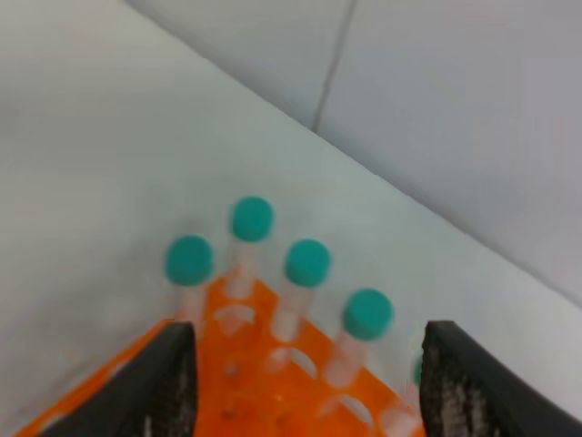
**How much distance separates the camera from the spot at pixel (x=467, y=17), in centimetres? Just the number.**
35.6

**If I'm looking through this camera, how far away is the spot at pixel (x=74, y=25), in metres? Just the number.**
0.503

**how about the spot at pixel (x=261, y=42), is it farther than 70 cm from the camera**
no

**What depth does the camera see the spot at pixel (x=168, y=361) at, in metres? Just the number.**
0.105

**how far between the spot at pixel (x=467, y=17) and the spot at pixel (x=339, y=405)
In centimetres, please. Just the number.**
25.1

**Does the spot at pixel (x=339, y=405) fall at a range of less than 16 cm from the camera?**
no

